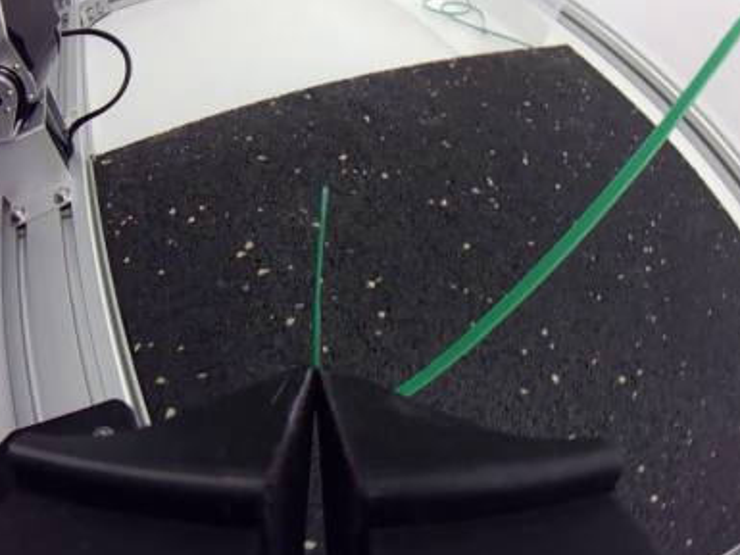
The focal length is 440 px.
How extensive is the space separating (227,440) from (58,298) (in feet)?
0.802

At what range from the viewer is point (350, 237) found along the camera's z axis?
0.982ft

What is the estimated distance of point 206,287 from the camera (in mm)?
268

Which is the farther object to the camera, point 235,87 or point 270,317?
point 235,87

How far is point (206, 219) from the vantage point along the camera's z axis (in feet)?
0.960

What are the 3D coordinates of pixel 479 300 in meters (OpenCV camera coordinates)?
(0.074, 0.016, 0.287)

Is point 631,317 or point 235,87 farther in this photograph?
point 235,87

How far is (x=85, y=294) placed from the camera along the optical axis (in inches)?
8.97

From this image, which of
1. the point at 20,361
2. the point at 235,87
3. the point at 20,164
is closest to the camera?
the point at 20,361

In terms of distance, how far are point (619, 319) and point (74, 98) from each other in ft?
1.652

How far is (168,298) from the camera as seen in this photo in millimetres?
260

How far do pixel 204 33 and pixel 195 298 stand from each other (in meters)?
0.362

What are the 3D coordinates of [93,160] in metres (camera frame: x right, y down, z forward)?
(-0.232, -0.099, 0.306)

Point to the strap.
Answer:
(596, 214)

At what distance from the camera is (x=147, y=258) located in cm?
27.2

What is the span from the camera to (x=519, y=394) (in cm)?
25.8

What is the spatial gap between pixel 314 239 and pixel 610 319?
0.744 feet

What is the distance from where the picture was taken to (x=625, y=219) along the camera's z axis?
34.5 centimetres
